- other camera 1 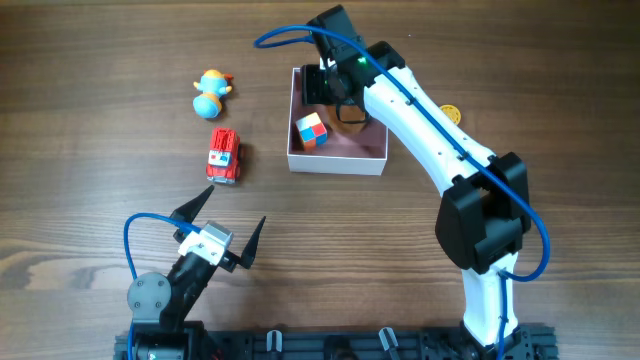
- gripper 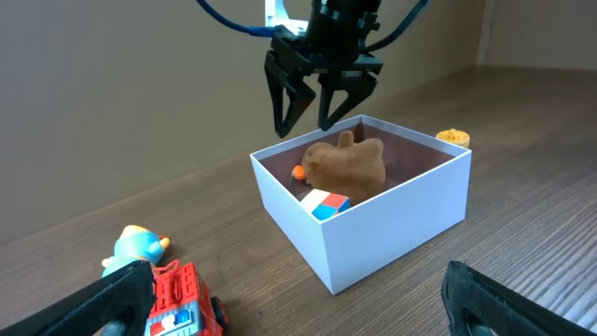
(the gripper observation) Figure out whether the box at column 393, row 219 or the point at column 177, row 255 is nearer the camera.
box at column 393, row 219
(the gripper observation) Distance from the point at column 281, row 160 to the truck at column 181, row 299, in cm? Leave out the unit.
23.1
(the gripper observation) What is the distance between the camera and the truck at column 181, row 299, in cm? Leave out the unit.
24.1
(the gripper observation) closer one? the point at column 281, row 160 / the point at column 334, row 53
point at column 334, row 53
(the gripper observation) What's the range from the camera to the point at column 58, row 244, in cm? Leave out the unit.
46.7
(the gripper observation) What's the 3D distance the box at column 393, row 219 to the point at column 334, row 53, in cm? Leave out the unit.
16.5
